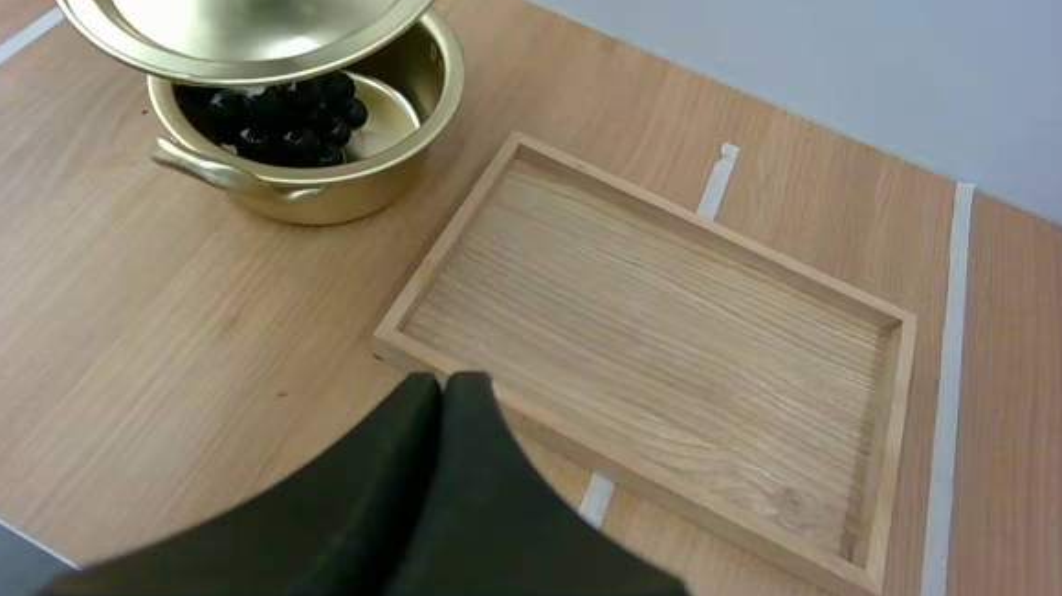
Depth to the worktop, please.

35.2 cm

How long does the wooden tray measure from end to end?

25.8 cm

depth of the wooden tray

42.2 cm

